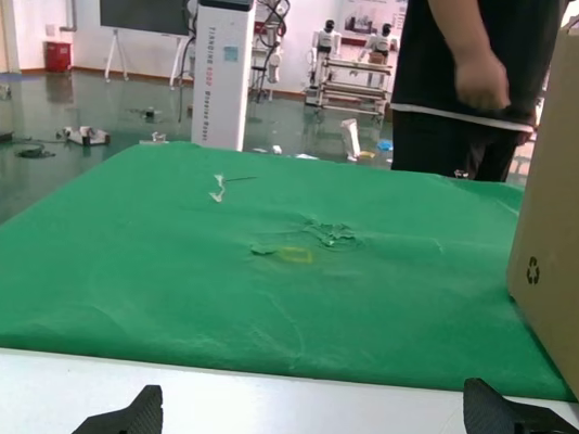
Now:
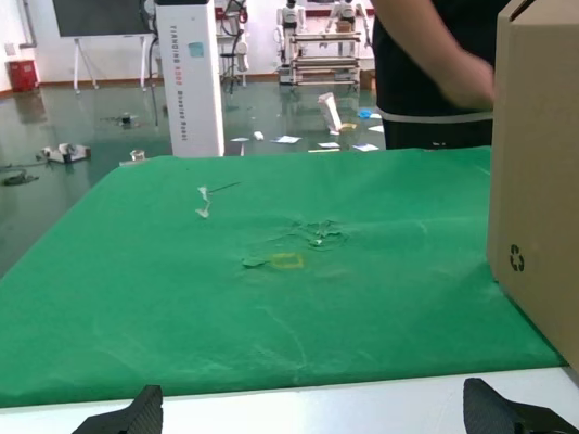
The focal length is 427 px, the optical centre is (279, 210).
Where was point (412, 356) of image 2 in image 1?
[417, 365]
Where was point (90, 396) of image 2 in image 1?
[75, 348]
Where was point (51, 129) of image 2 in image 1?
[75, 111]
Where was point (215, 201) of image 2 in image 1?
[229, 189]
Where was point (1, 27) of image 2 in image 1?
[46, 8]
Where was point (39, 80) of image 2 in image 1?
[72, 64]
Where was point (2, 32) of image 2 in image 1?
[46, 12]
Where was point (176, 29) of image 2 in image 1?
[214, 31]
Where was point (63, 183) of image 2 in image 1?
[78, 164]
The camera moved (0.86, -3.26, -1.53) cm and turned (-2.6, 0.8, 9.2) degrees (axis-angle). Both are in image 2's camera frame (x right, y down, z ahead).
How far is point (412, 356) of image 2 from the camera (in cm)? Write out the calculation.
In image 1: (417, 365)
Lens distortion: small
Without the rotation = (417, 365) rotated by (2.6, -0.8, -9.2) degrees = (430, 320)
Disparity in y = 320 − 356 = -36 px
Pixels from centre = 320 − 210 = 110 px
Depth = (focal length × move down − pixels from centre × move ahead) ÷ disparity = (427 × (-3.26) − 110 × (-1.53)) ÷ (-36) = (-1392.02 − (-168.3)) ÷ (-36) = -1223.72 ÷ (-36) = 34.0 cm
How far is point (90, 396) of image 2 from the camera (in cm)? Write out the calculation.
In image 1: (75, 348)
Lens distortion: small
Without the rotation = (75, 348) rotated by (2.6, -0.8, -9.2) degrees = (94, 359)
Disparity in y = 359 − 396 = -37 px
Pixels from centre = 359 − 210 = 149 px
Depth = (focal length × move down − pixels from centre × move ahead) ÷ disparity = (427 × (-3.26) − 149 × (-1.53)) ÷ (-37) = (-1392.02 − (-227.97)) ÷ (-37) = -1164.05 ÷ (-37) = 31.5 cm
